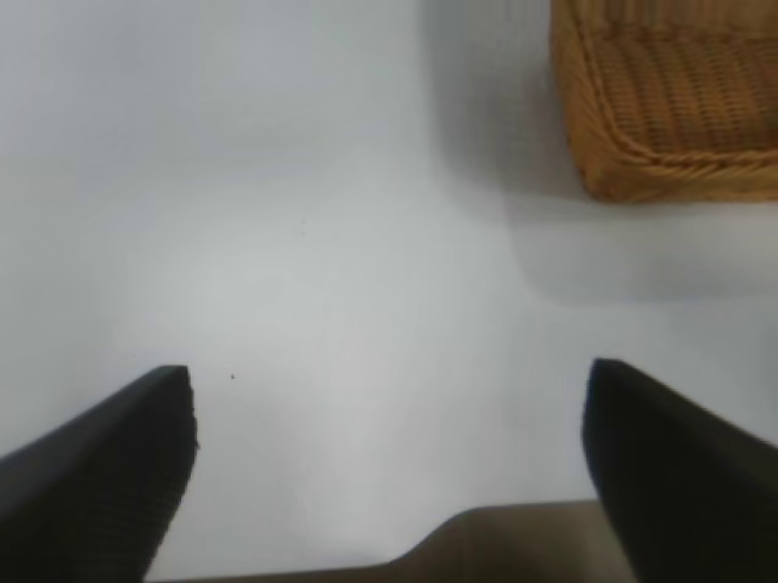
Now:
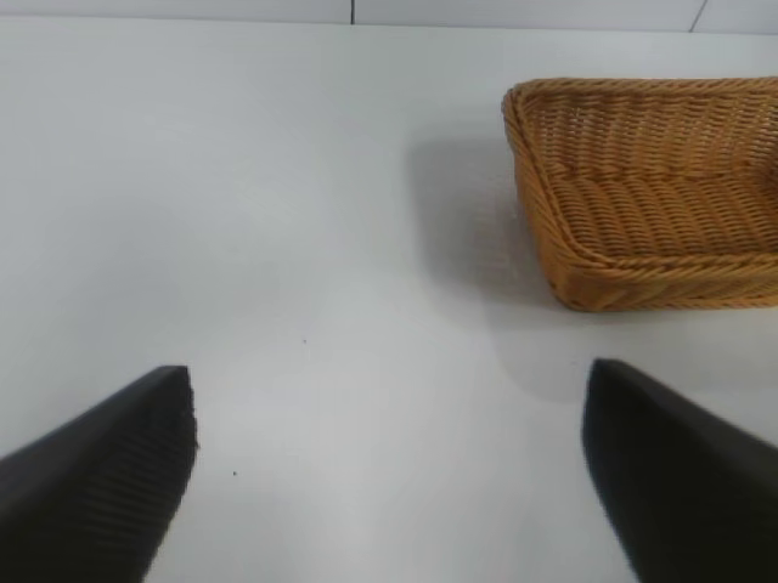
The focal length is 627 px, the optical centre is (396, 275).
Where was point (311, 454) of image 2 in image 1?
[312, 355]
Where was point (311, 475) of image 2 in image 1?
[312, 377]
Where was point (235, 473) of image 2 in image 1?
[233, 376]
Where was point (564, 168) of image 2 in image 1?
[607, 24]
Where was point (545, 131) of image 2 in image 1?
out of view
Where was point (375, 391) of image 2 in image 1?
[379, 288]
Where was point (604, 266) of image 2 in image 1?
[649, 162]
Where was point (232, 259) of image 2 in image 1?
[220, 129]
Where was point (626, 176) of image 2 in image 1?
[678, 37]
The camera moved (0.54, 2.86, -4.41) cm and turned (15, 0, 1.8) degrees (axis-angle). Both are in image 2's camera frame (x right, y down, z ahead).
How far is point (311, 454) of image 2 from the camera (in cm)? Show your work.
Match in image 1: (312, 355)
Lens distortion: small
Without the rotation = (312, 355) rotated by (-15, 0, -1.8) degrees = (311, 535)
Disparity in y = 535 - 454 = 81 px
Pixels from centre = 535 - 275 = 260 px
Depth = (focal length * move down - pixels from centre * move ahead) / disparity = (627 * 2.86 - 260 * (-4.41)) / 81 = (1793.22 - (-1146.6)) / 81 = 2939.82 / 81 = 36.3 cm
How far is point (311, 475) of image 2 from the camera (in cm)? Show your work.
Match in image 1: (312, 377)
Lens distortion: small
Without the rotation = (312, 377) rotated by (-15, 0, -1.8) degrees = (311, 560)
Disparity in y = 560 - 475 = 85 px
Pixels from centre = 560 - 275 = 285 px
Depth = (focal length * move down - pixels from centre * move ahead) / disparity = (627 * 2.86 - 285 * (-4.41)) / 85 = (1793.22 - (-1256.85)) / 85 = 3050.07 / 85 = 35.9 cm
